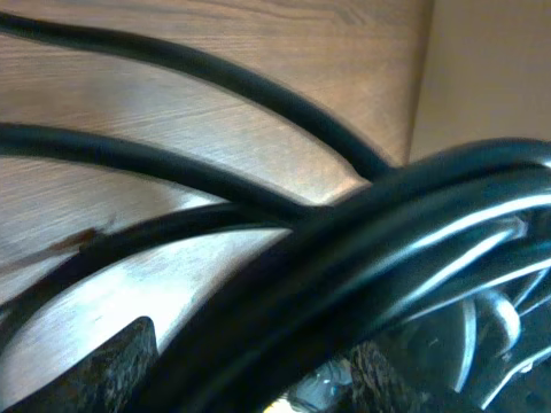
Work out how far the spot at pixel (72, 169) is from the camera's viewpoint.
8.4 inches.

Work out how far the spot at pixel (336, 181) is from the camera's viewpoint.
21.3 inches.

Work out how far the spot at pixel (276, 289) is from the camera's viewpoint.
2.4 inches.

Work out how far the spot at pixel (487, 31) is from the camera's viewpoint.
29.6 inches.

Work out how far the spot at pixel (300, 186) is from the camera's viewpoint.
17.8 inches.

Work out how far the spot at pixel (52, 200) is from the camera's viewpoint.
8.2 inches.

